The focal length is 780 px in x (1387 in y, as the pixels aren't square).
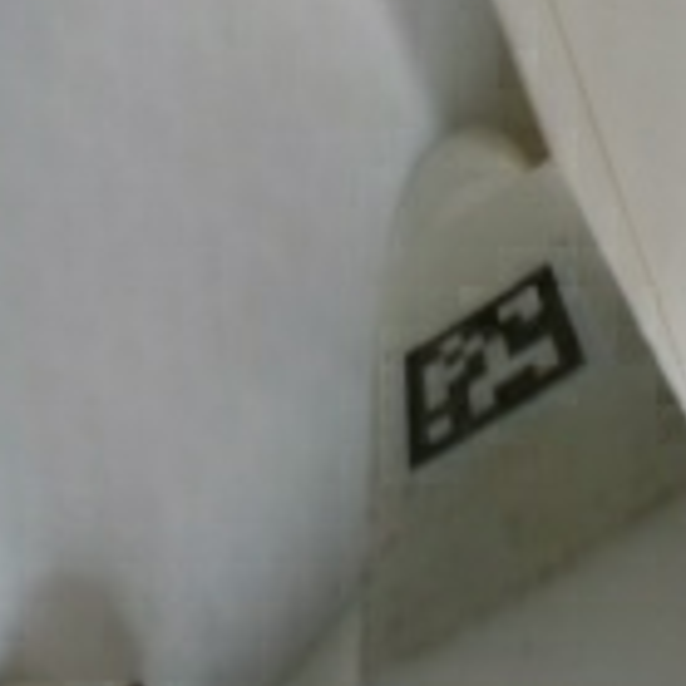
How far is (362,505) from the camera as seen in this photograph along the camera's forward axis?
6.53 inches

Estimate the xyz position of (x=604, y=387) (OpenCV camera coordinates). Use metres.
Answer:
(0.026, 0.002, 0.076)

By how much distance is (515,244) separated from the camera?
0.108 m

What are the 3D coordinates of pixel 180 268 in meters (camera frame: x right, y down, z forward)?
(-0.032, -0.008, 0.159)

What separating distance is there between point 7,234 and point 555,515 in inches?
4.98

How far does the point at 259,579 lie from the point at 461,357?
0.086 m

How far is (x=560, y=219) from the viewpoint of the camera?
0.108 meters

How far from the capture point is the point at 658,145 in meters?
0.122

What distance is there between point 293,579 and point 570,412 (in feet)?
0.339

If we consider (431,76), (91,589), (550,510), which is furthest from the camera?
(91,589)

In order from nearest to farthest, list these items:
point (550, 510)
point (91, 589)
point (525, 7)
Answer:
point (550, 510) < point (525, 7) < point (91, 589)

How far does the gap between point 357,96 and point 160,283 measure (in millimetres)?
45

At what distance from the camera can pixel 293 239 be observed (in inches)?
6.17

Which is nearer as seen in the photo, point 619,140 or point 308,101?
point 619,140

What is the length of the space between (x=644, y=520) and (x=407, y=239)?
3.14 inches

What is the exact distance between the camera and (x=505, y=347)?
9.1 centimetres

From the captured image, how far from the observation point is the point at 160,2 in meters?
0.150

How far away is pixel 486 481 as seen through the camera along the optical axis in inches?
2.97

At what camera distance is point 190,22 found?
0.150m

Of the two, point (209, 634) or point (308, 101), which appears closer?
point (308, 101)

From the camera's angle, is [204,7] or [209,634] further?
[209,634]

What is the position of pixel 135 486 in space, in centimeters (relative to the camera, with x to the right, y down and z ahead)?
(-4.3, 1.7, 16.8)

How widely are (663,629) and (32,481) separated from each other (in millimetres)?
140
